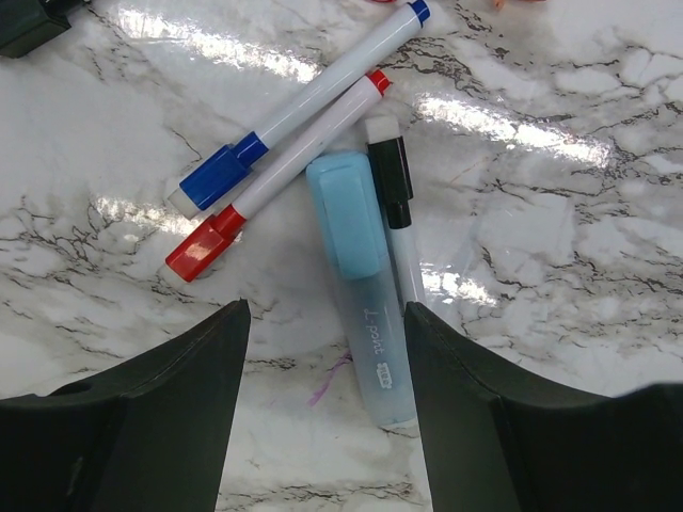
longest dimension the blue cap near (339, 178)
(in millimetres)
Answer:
It's about 46 mm long.
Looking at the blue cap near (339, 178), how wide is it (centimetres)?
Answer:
2.3 cm, roughly.
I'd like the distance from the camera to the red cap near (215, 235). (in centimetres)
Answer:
About 15.5 cm from the camera.
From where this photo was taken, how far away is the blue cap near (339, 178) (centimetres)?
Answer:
Depth: 14.5 cm.
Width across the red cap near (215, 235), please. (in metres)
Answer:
The red cap near (215, 235): about 0.013 m.
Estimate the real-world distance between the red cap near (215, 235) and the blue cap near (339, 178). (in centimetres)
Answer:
It comes to 5.1 cm.
